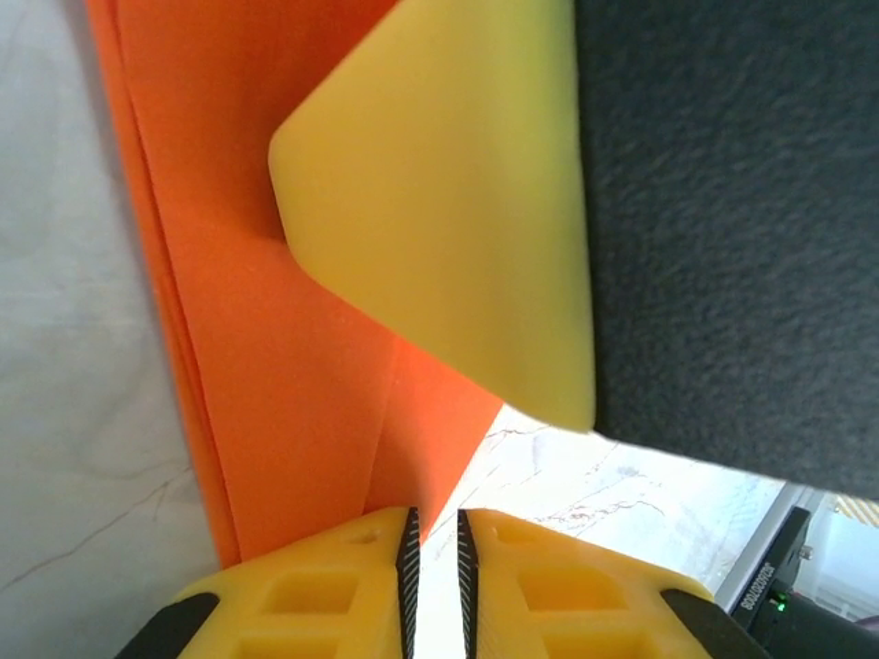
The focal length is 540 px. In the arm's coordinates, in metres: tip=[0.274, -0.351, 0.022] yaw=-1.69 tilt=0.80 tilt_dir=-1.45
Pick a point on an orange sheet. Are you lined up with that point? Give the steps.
Orange sheet: pixel (322, 422)
Going straight down, the gripper lands at: (416, 522)
Gap right in the picture ≈ -0.018 m
Gap up in the picture ≈ 0.026 m
Picture right, in the arm's axes = (cos(yaw), sin(yaw)) = (cos(-1.69), sin(-1.69)) = (-0.119, -0.993)
Picture up, in the arm's axes = (-sin(yaw), cos(yaw)) = (0.993, -0.119)
Move = gap right × picture right + gap up × picture up = -0.018 × (-0.119, -0.993) + 0.026 × (0.993, -0.119) = (0.028, 0.015) m
New position = tip + move = (0.274, -0.351) + (0.028, 0.015) = (0.302, -0.336) m
Distance to move = √(0.028² + 0.015²) = 0.032 m
Lined up (within 0.02 m)? 0.032 ≥ 0.02, so no
